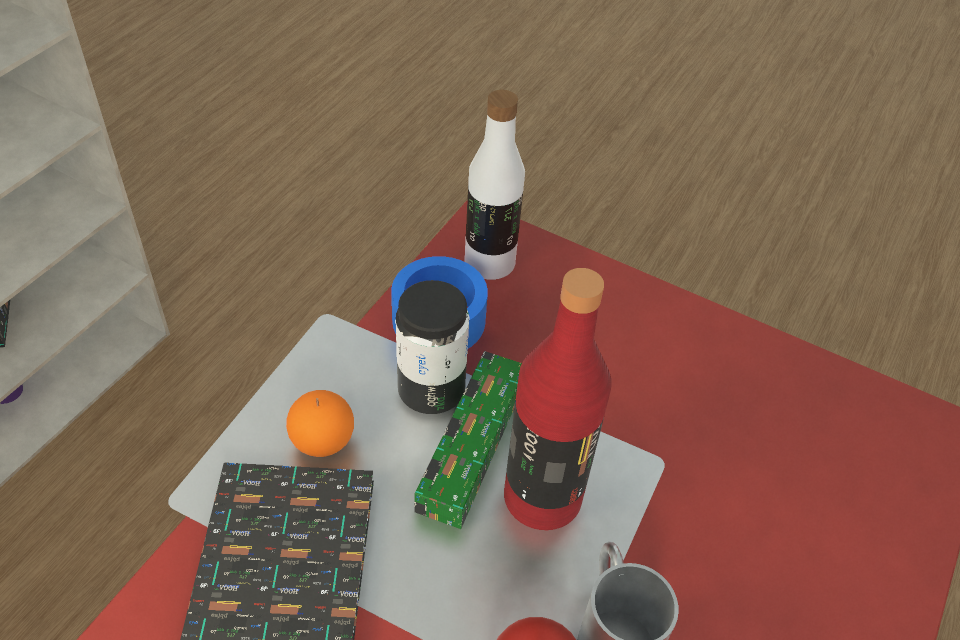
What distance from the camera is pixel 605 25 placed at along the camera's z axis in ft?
10.11

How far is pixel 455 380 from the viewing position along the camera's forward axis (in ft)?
3.09

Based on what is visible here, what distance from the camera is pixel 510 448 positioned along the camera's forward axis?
853 mm

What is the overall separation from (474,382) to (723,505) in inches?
10.64

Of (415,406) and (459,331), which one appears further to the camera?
(415,406)

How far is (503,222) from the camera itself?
3.404 ft

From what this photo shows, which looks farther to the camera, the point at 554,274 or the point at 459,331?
the point at 554,274

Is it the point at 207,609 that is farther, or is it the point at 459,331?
the point at 459,331

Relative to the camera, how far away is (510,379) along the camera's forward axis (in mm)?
966

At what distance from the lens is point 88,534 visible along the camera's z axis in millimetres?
1840

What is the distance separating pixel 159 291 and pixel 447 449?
153.8 centimetres

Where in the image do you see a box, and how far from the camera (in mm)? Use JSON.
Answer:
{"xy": [469, 442], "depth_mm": 915}

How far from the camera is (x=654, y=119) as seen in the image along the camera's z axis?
9.093 ft

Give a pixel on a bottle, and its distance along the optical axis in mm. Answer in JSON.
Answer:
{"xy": [495, 192], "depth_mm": 1003}

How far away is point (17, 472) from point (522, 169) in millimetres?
1412

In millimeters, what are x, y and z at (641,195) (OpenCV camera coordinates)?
(431, -333, 2554)

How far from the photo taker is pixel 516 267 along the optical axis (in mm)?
1119

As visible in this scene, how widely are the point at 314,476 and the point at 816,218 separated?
1977mm

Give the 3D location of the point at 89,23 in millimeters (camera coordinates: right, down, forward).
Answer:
(-1205, -915, 2951)
